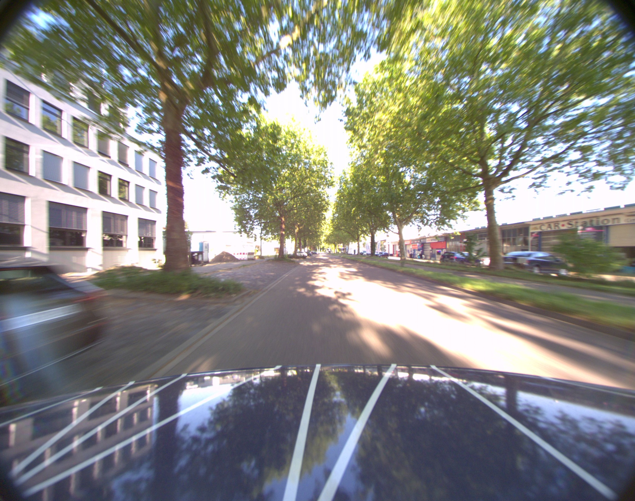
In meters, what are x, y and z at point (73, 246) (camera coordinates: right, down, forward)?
(-18.05, -0.49, 16.40)

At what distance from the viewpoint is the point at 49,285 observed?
8.55ft

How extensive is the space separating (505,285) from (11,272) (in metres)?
11.1

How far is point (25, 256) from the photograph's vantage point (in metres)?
13.6

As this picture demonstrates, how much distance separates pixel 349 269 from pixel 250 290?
27.6 ft

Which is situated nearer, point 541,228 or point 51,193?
point 51,193

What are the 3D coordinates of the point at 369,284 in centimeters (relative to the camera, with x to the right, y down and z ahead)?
(210, 130, 922)

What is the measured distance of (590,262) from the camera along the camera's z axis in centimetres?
902

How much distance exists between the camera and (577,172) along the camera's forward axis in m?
13.8

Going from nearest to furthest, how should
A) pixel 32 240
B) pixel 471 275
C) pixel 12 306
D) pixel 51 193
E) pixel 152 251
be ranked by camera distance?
1. pixel 12 306
2. pixel 471 275
3. pixel 32 240
4. pixel 51 193
5. pixel 152 251

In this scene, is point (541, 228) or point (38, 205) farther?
point (541, 228)

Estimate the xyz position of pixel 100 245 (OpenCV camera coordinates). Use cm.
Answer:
(-1778, -62, 1812)

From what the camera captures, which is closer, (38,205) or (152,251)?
(38,205)

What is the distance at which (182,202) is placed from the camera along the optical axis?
729 centimetres

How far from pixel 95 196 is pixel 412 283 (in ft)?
79.0

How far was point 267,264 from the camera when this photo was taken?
23.9 metres

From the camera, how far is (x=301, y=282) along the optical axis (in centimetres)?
1157

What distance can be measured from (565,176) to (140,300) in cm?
2173

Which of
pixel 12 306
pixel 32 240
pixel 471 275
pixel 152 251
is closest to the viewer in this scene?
pixel 12 306

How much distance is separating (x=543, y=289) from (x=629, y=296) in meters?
1.85

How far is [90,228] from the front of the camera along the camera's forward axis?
17.4 metres

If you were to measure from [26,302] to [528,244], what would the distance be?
36.9 meters

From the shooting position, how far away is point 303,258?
140 ft
